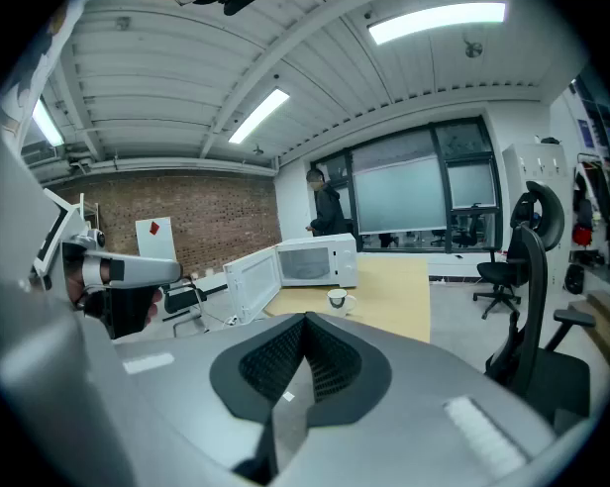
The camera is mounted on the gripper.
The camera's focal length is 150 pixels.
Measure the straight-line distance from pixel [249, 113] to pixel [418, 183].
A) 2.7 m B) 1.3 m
A) 2.7 m
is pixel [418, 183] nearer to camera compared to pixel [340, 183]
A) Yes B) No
A) Yes
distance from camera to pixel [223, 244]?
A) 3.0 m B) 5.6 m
A) 3.0 m
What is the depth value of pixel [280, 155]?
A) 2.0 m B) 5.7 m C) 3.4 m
C) 3.4 m
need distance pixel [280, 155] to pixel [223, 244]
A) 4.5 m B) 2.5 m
B) 2.5 m
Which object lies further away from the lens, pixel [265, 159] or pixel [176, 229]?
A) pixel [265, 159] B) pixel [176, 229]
A) pixel [265, 159]
